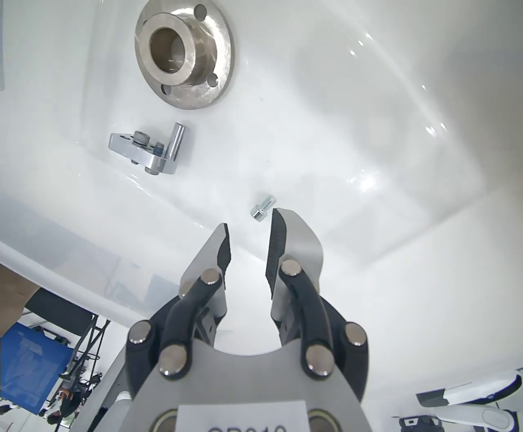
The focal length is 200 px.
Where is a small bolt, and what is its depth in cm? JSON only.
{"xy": [262, 207], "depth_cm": 16.3}
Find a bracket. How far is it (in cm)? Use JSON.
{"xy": [149, 151], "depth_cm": 13.3}
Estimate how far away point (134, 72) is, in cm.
12.1
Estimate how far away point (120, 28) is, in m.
0.11
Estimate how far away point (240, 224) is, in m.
0.18
